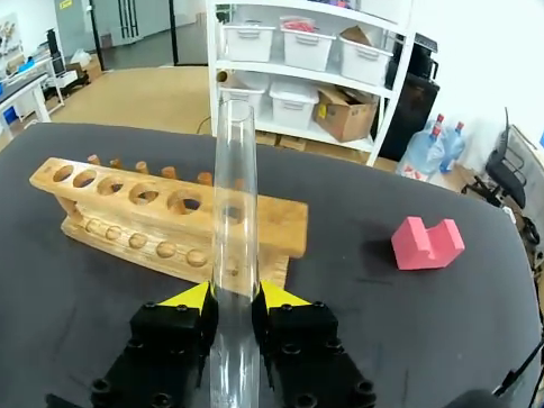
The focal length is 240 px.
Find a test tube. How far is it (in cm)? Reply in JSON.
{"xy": [236, 352], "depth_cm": 9.0}
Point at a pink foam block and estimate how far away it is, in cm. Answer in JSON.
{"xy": [420, 247], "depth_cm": 17.4}
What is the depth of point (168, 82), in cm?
254.6
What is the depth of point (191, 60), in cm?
290.9
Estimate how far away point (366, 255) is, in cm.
21.4
